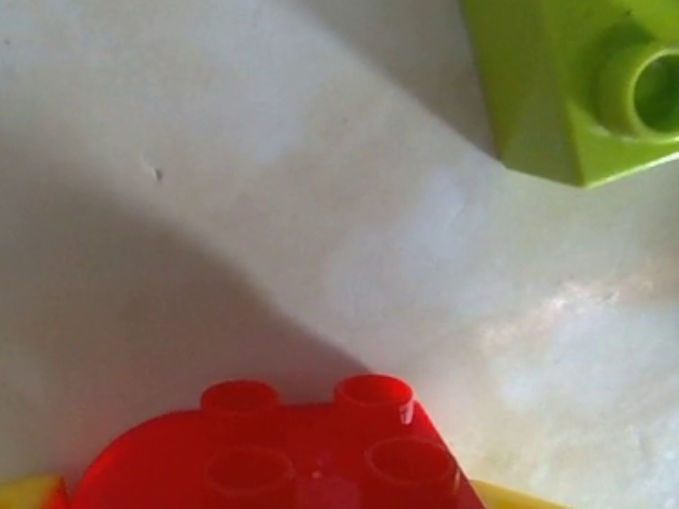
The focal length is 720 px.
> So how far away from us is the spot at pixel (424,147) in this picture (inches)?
3.5 in or so.
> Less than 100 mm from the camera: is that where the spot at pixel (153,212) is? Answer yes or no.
yes
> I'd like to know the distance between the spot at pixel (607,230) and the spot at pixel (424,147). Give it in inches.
About 1.1 in, straight-line.
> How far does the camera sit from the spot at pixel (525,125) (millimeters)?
About 82 mm from the camera.
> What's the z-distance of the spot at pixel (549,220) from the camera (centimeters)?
Depth: 9.5 cm.
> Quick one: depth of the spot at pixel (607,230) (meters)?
Maybe 0.097 m.
